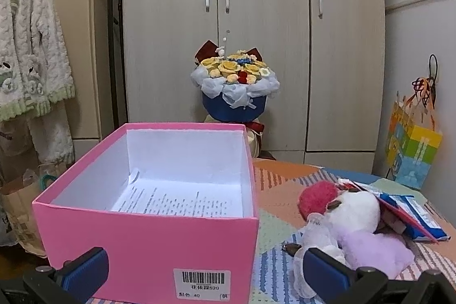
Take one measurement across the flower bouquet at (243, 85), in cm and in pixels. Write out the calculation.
True span ≈ 25.6 cm
Endpoints: (191, 77), (276, 91)
Span in pixels = √((276 − 191)² + (91 − 77)²) = 86 px
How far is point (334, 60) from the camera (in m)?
1.042
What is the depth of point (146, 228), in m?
0.237
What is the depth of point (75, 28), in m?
1.098
